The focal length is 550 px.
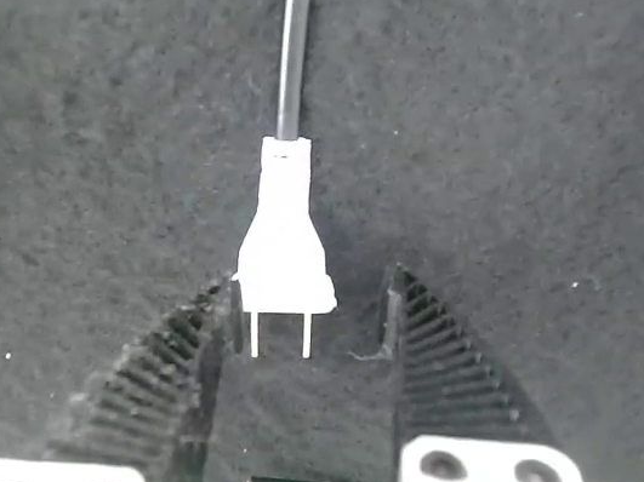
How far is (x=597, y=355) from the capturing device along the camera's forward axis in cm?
15.1

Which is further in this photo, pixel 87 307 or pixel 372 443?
pixel 372 443

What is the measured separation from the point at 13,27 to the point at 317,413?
120 mm

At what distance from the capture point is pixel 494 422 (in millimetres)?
88

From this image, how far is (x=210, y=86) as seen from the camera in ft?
0.373

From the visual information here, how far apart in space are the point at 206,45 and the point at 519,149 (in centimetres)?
7.1

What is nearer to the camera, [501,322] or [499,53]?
[499,53]

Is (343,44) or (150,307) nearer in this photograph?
(343,44)

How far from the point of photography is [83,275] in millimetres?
133

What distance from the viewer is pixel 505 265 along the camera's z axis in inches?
5.42

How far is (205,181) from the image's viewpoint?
0.124m

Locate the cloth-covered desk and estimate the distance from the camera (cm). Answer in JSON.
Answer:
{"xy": [539, 81], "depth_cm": 11.7}

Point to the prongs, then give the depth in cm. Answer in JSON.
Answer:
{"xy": [255, 336], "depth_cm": 13.9}

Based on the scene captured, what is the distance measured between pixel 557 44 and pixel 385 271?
0.062m

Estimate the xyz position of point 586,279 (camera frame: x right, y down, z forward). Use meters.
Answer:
(0.065, 0.009, 0.140)

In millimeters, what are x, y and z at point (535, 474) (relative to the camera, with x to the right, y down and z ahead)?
(29, 32, 78)

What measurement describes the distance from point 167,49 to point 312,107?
3.2 centimetres

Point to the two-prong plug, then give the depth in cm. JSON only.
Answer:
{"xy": [283, 246], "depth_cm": 12.2}

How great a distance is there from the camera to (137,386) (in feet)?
0.299

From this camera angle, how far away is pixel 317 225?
5.12 inches
